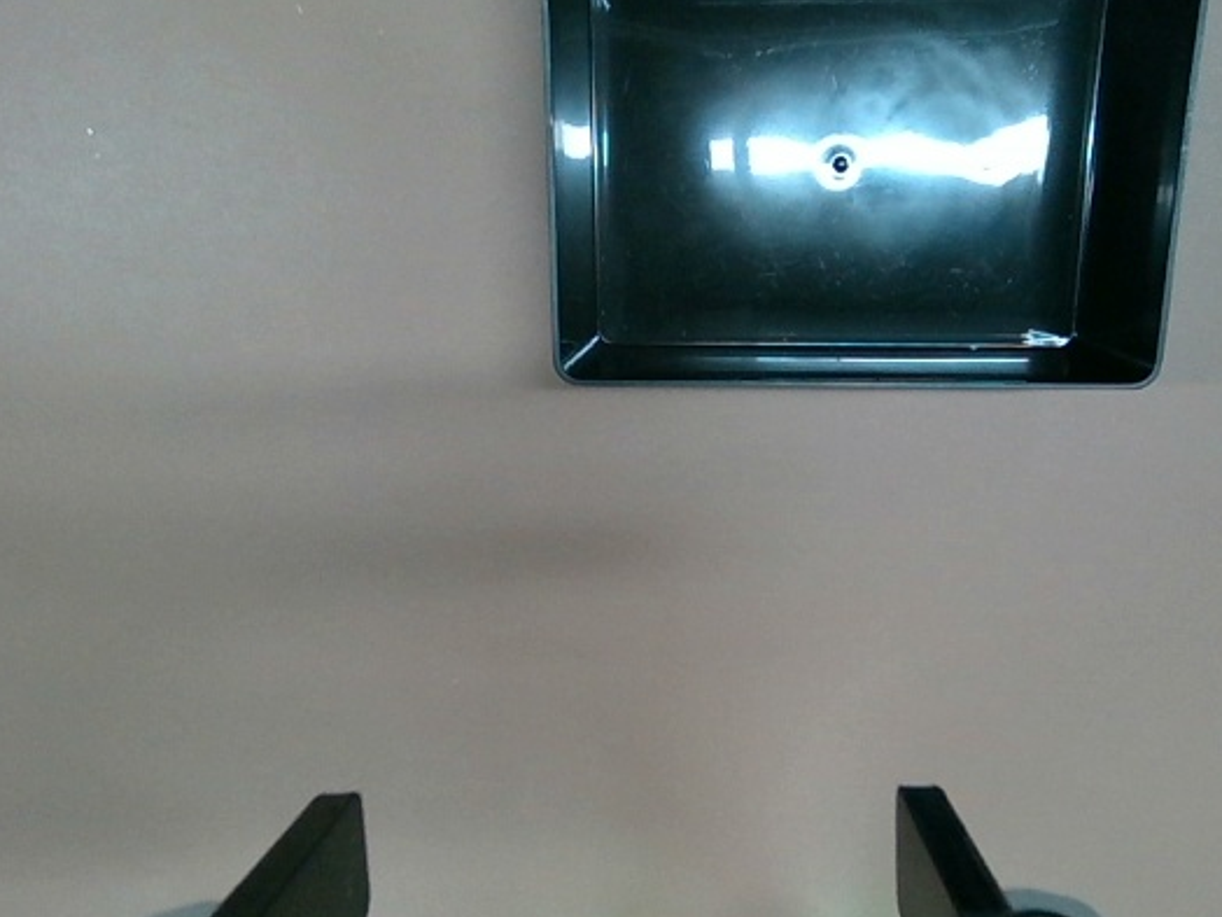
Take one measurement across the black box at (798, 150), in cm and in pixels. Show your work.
True span ~ 33.1 cm
Endpoints: (551, 150), (1183, 150)
Span in the image = 1183 - 551 = 632 px
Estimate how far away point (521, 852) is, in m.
0.679
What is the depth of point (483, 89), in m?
0.541
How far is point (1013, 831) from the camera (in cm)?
65.4
